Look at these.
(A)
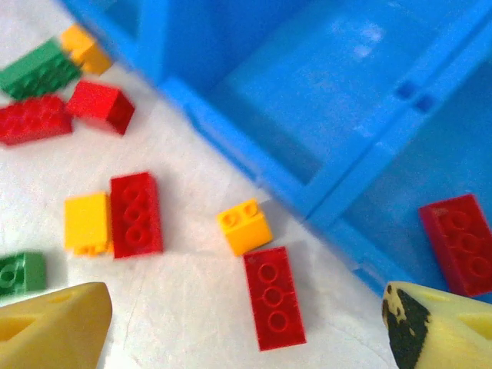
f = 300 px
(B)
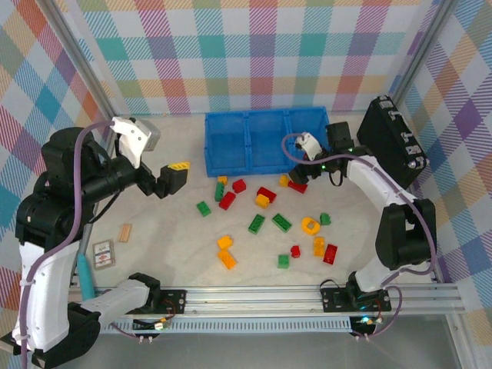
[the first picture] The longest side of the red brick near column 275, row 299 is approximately 2.5 inches.
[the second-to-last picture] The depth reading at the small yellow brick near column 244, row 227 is 8.4 inches.
